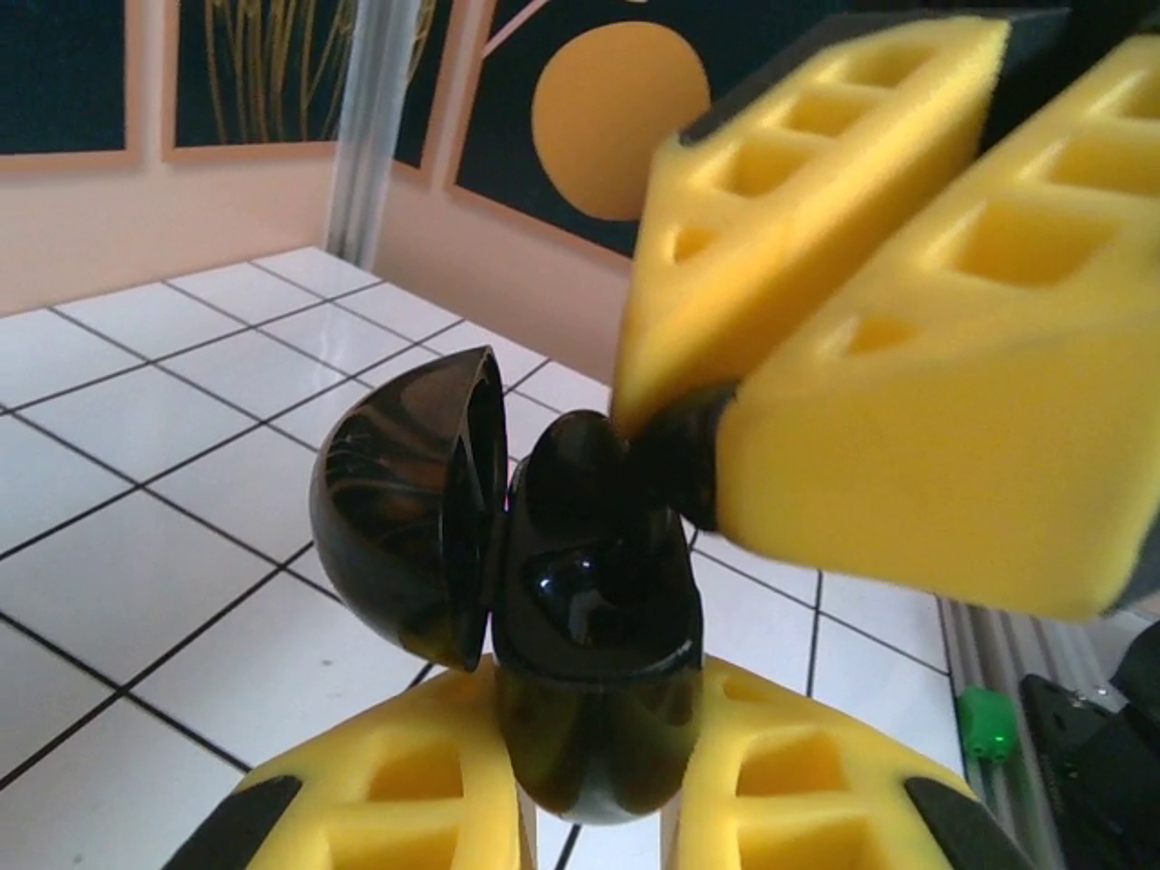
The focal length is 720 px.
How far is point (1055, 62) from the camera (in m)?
0.091
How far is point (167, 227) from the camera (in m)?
0.595
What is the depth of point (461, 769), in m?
0.065
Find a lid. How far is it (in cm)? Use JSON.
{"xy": [408, 484], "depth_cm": 6.3}
